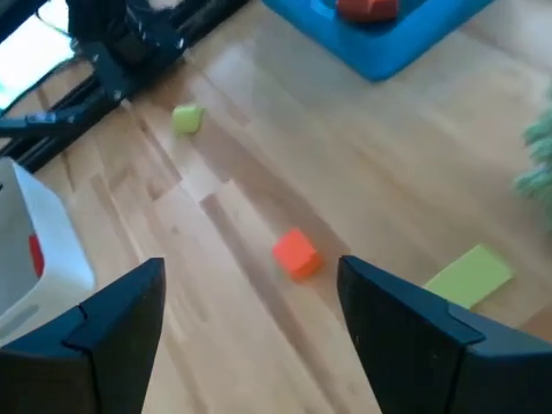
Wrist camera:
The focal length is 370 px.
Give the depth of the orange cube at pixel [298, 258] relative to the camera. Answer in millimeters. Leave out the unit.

306

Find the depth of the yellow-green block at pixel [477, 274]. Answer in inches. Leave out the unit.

10.4

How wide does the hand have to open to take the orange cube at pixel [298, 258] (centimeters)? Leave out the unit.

3.0

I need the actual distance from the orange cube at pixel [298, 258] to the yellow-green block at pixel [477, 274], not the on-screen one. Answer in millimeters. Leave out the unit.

127

